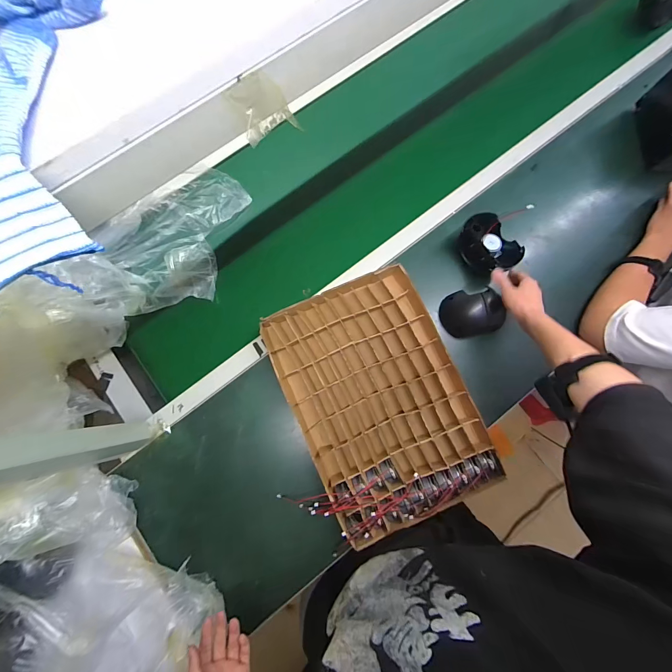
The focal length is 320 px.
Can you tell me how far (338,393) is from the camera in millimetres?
651

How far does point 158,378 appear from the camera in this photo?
2.415 ft

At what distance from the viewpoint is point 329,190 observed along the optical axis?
0.815 meters

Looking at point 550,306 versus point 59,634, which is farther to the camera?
point 550,306

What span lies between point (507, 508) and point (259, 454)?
76.0 centimetres

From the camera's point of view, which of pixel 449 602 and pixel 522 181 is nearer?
pixel 449 602

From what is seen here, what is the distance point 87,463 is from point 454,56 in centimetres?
131.3

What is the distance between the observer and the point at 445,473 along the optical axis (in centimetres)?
59.2

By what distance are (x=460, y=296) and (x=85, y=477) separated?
797 millimetres

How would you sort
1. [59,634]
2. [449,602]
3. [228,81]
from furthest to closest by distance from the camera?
[59,634]
[449,602]
[228,81]

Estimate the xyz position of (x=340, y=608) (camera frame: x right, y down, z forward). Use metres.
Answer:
(0.007, 0.369, 0.430)

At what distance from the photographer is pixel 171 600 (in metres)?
0.571

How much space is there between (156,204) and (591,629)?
93.0 cm

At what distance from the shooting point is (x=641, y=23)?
81.4 cm

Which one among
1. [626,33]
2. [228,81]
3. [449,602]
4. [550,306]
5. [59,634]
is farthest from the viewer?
[626,33]

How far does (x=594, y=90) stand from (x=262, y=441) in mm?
1184

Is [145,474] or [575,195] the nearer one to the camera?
[145,474]

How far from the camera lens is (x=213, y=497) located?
2.069 ft

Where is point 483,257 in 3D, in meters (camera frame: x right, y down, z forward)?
(0.308, -0.164, 0.663)

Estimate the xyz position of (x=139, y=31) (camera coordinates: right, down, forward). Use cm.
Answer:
(-13.3, -20.5, 21.4)

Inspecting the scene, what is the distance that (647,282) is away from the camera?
2.114 feet

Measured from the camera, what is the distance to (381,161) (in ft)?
2.792

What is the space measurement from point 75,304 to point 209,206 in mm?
351
